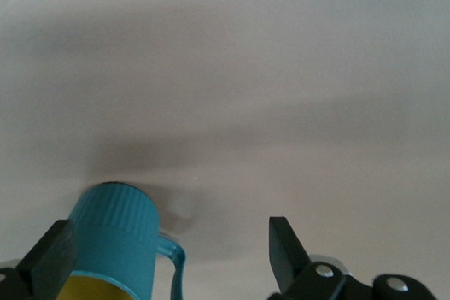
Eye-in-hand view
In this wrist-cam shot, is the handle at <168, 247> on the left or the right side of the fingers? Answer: Left, as far as I can tell.
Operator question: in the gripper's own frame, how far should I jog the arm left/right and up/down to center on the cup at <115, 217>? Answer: Shift 43 millimetres left and 26 millimetres down.
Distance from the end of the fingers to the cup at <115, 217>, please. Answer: approx 79 millimetres
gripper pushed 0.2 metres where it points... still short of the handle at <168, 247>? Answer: no
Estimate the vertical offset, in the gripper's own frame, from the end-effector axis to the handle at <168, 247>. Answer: You'd move 77 millimetres down.
